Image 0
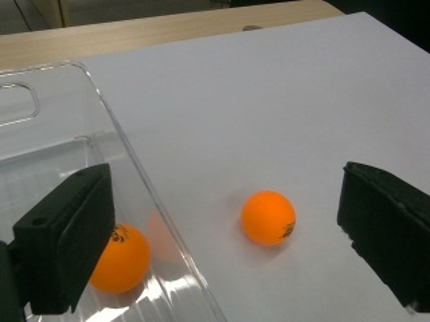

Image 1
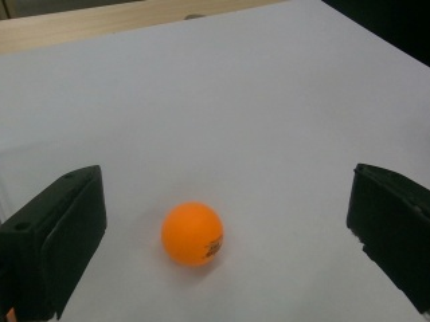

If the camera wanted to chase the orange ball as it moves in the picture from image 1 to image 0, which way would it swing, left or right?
right
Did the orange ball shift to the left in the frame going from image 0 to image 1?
yes
